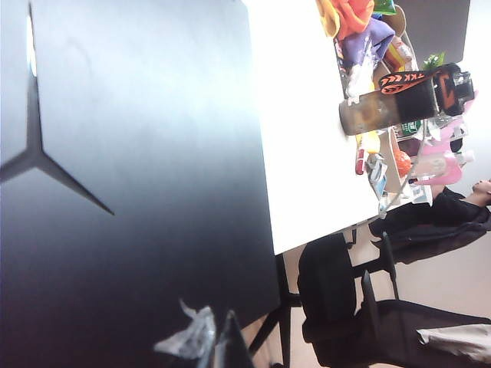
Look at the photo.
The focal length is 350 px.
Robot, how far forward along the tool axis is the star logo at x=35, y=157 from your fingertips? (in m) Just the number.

0.048

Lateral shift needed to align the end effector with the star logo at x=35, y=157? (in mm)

left by 68

